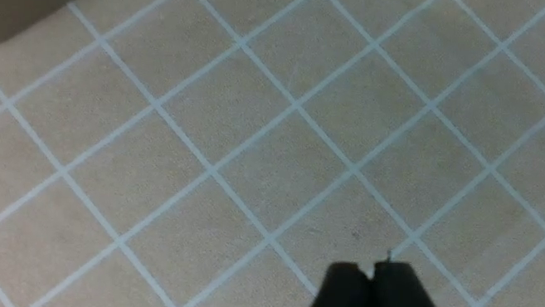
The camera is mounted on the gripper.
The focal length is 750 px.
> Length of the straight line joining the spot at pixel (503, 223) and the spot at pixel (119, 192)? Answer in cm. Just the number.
16.6
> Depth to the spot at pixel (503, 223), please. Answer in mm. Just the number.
322
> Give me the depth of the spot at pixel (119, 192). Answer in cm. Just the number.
32.8
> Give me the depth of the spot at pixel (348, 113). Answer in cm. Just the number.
33.8
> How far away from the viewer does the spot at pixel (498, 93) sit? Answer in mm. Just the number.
340
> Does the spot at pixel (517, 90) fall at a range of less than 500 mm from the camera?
Yes.
